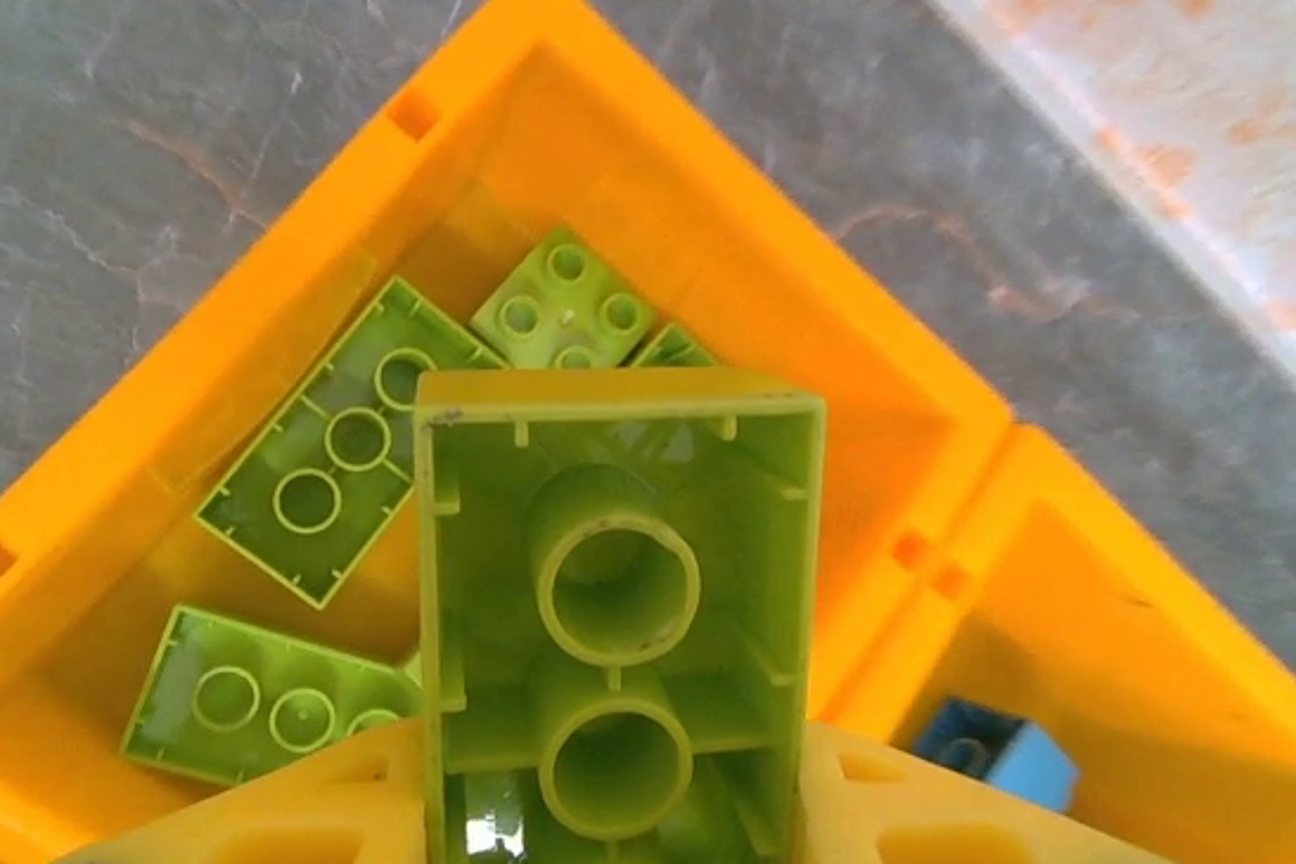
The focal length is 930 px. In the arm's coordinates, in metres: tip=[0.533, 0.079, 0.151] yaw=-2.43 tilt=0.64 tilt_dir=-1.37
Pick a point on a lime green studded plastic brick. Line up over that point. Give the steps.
Lime green studded plastic brick: at (617, 637)
Spot straight below the gripper: (609, 772)
Gap right in the picture ≈ -0.005 m
Gap up in the picture ≈ 0.016 m
Picture right, in the arm's axes = (cos(yaw), sin(yaw)) = (cos(-2.43), sin(-2.43)) = (-0.757, -0.653)
Picture up, in the arm's axes = (-sin(yaw), cos(yaw)) = (0.653, -0.757)
Move = gap right * picture right + gap up * picture up = -0.005 * (-0.757, -0.653) + 0.016 * (0.653, -0.757) = (0.014, -0.009) m
Target = tip + move = (0.533, 0.079) + (0.014, -0.009) = (0.547, 0.070) m
Distance to move = sqrt(0.014^2 + (-0.009)^2) = 0.017 m
Lined up before the move (within 0.02 m)? 0.017 < 0.02, so yes
